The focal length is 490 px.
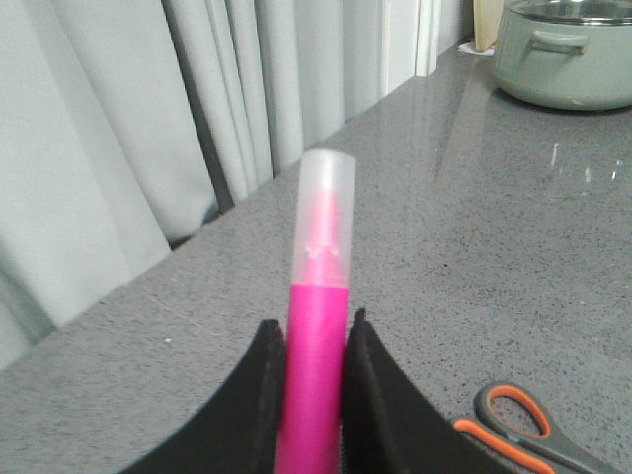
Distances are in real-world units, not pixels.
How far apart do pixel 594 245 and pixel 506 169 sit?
0.165 meters

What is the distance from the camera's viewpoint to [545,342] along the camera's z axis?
1.289 ft

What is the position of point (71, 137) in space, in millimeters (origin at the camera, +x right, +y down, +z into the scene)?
(-190, -62, 380)

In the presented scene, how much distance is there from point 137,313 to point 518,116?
0.614 metres

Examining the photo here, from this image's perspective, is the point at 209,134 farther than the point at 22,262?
Yes

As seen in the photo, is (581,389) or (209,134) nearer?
(581,389)

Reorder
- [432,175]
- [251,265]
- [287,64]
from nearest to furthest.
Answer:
1. [251,265]
2. [287,64]
3. [432,175]

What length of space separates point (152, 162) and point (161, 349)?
19.6 cm

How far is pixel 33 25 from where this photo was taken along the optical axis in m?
0.333

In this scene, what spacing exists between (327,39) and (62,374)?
0.515 meters

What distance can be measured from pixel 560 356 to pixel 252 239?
31.3 cm

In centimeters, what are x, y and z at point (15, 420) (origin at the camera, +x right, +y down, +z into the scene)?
(-22.1, 14.9, 36.0)

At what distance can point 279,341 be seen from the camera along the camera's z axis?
0.101 metres

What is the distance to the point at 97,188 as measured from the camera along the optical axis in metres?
0.414

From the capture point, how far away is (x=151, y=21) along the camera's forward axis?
1.478 ft

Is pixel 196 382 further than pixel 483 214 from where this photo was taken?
No

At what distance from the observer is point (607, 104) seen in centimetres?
70.7

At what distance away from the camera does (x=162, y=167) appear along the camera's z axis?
20.36 inches

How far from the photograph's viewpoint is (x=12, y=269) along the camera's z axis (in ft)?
1.299

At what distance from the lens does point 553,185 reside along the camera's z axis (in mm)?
585

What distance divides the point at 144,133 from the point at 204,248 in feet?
0.436

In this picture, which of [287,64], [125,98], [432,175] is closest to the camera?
[125,98]

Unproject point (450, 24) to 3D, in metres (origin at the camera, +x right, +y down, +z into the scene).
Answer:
(0.281, -0.405, 1.029)
